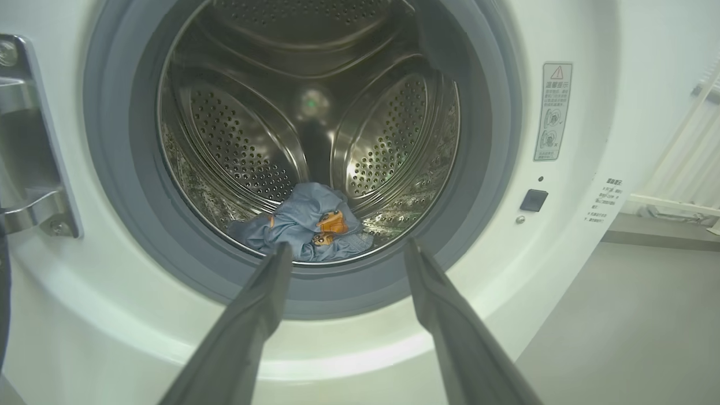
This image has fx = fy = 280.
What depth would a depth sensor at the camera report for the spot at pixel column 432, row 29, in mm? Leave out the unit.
207
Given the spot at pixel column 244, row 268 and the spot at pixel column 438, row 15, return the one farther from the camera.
spot at pixel column 244, row 268
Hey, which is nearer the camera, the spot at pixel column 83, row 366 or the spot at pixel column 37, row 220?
spot at pixel column 37, row 220
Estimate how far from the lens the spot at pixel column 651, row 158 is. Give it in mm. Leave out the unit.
245
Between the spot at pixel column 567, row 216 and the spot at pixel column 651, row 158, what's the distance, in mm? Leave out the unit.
88
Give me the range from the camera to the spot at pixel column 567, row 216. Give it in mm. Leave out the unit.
268
